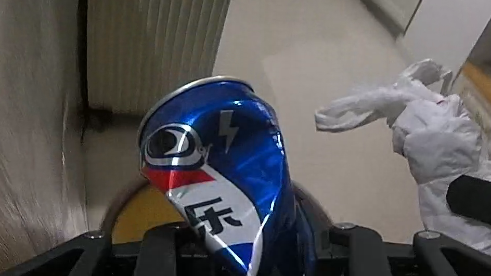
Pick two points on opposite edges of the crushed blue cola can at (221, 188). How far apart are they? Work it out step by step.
Actual span ≈ 3.6 cm
Edges: (170, 202), (288, 170)
Apparent span = √((288 − 170)² + (202 − 170)²) = 122 px
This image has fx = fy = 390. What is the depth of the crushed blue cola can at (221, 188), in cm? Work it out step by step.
Depth = focal length × actual span / apparent span = 390 × 3.6 / 122 = 11.5 cm
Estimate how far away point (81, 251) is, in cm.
8.5
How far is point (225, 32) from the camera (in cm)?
162.3
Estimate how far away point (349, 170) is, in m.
1.223
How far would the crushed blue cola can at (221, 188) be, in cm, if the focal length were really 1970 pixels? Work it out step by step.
Depth = focal length × actual span / apparent span = 1970 × 3.6 / 122 = 58.1 cm
